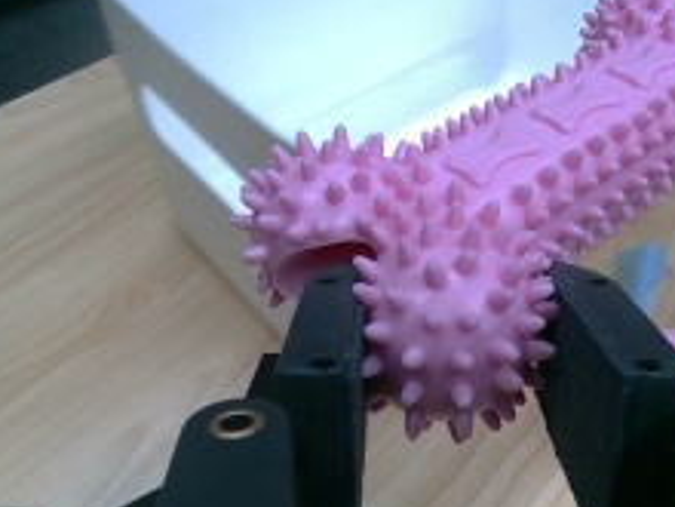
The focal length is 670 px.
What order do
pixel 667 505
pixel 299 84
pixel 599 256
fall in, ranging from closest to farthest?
pixel 667 505
pixel 599 256
pixel 299 84

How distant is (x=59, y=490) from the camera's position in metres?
0.273

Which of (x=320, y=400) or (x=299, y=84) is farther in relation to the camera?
(x=299, y=84)

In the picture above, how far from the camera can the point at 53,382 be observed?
0.305 m

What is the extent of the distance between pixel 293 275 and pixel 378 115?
0.327 m

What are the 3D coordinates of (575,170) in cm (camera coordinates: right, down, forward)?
(3.5, -1.2, 9.5)

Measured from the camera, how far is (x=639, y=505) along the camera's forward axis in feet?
0.235

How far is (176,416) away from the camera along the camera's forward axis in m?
0.294

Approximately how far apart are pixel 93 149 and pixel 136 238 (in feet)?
0.252

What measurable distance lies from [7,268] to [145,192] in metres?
0.080

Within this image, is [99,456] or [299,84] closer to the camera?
[99,456]

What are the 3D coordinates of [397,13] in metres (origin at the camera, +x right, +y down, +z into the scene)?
(0.037, -0.143, 0.403)

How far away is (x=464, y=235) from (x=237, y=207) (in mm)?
175

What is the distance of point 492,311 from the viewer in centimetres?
8.4

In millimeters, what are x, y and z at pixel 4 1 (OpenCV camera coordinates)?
(-788, -597, 1669)

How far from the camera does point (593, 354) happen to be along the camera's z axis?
0.245 feet

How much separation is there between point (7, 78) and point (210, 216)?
1.402 m

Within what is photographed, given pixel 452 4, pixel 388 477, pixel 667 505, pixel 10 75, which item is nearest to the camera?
pixel 667 505

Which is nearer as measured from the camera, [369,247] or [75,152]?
[369,247]

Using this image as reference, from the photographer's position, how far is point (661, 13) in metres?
0.121

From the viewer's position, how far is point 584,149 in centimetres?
9.6

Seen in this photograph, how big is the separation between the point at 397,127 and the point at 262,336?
0.165 meters

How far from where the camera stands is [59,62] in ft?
4.973
